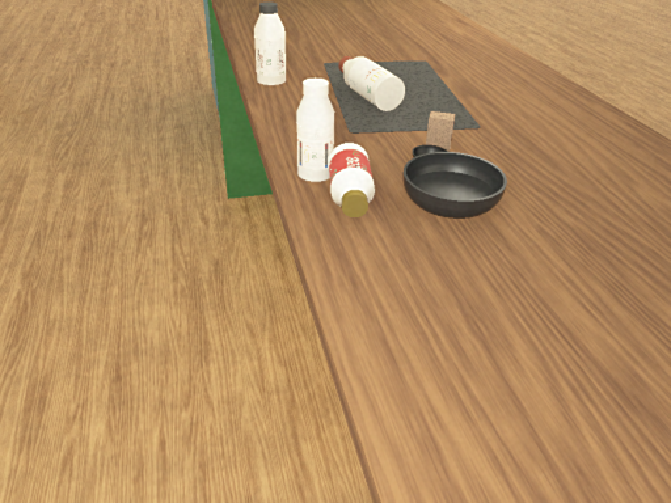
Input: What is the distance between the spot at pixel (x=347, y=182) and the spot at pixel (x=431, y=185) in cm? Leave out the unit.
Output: 12.9
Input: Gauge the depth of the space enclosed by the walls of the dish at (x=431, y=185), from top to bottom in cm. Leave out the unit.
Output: 2.4
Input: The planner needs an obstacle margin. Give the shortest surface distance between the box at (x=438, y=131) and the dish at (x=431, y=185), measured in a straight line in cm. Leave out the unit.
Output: 5.9
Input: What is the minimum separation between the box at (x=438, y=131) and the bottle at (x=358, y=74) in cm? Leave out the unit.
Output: 12.8
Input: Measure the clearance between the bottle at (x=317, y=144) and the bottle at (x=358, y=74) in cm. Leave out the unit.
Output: 19.6
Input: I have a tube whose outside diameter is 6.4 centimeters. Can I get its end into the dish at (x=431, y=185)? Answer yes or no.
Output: yes
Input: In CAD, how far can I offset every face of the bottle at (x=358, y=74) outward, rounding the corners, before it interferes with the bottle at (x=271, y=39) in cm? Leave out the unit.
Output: 9.4
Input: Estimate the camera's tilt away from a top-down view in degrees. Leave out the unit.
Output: 54
